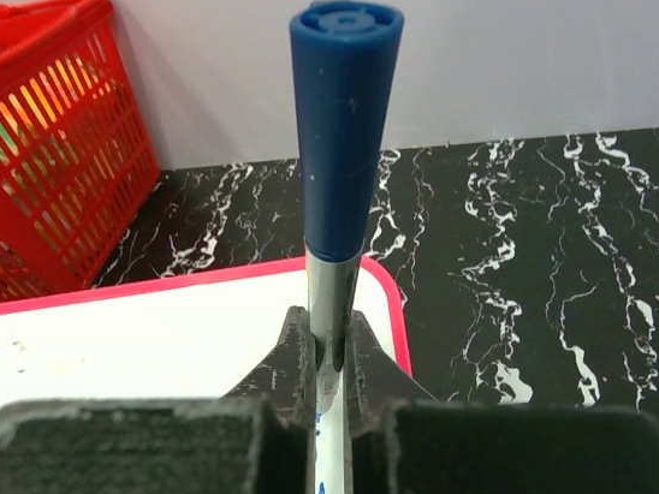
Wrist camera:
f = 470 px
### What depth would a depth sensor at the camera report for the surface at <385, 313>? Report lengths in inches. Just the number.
8.1

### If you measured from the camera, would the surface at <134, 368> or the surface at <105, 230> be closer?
surface at <134, 368>

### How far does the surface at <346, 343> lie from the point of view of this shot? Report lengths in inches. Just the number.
4.7

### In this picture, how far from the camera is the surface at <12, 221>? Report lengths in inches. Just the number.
17.0

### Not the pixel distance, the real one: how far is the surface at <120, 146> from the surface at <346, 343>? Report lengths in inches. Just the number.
22.2

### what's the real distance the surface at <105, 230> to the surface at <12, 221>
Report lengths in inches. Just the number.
5.4

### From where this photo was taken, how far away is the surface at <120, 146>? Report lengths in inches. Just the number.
23.4

